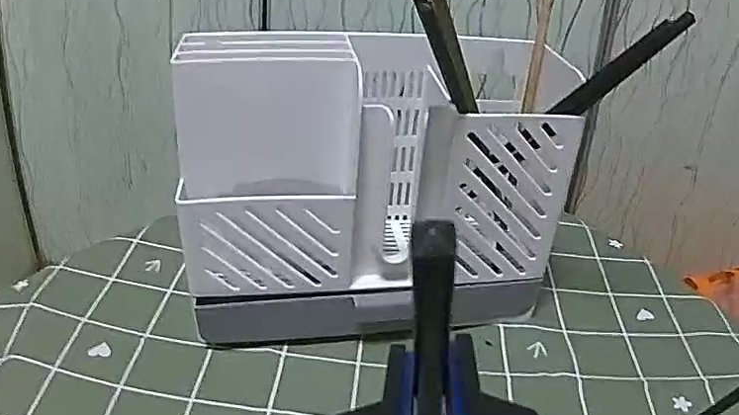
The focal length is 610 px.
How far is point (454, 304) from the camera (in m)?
0.405
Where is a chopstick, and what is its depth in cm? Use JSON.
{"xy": [650, 42], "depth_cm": 30.4}
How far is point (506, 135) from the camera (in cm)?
34.5
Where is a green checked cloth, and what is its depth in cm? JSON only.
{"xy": [95, 404], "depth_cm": 31.5}
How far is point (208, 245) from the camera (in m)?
0.341
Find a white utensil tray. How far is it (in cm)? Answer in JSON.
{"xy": [321, 145], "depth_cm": 34.1}
